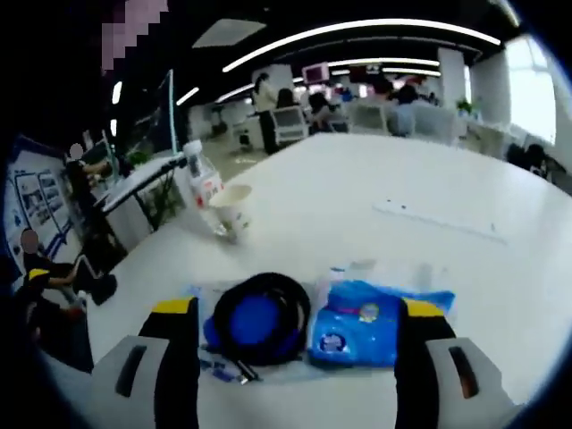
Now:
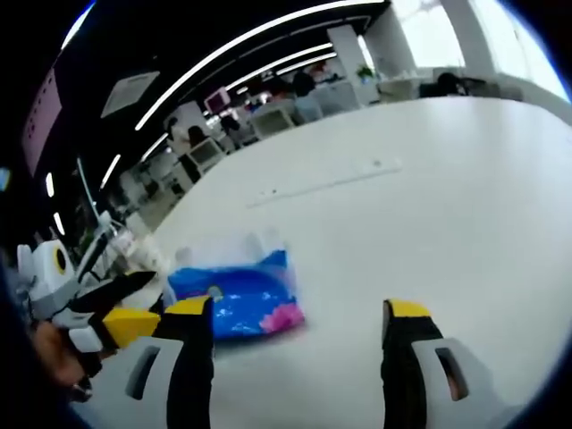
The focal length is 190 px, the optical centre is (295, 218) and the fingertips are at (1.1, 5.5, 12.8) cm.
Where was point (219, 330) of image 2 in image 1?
[374, 354]
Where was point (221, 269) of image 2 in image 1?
[390, 291]
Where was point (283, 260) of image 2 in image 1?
[449, 302]
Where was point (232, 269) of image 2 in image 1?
[400, 295]
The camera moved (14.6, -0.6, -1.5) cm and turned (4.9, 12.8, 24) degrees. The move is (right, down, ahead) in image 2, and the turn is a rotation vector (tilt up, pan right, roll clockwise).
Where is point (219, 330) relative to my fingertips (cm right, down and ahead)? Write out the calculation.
Match in image 1: (374, 354)
Lens distortion: too large to triangulate
Estimated depth ≈ 14.0 cm
Right of the camera ≈ -6.8 cm
Down from the camera ≈ 10.1 cm
Offset = (right, down, depth) - fingertips = (-6.8, 10.1, 14.0) - (1.1, 5.5, 12.8) = (-7.9, 4.6, 1.2) cm
If I closed now, would that point be between the fingertips? no
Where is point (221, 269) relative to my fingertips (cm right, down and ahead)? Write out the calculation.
Match in image 1: (390, 291)
Lens distortion: too large to triangulate
Estimated depth ≈ 17.2 cm
Right of the camera ≈ -7.3 cm
Down from the camera ≈ 5.0 cm
Offset = (right, down, depth) - fingertips = (-7.3, 5.0, 17.2) - (1.1, 5.5, 12.8) = (-8.4, -0.5, 4.4) cm
If I closed now, would that point be between the fingertips? no
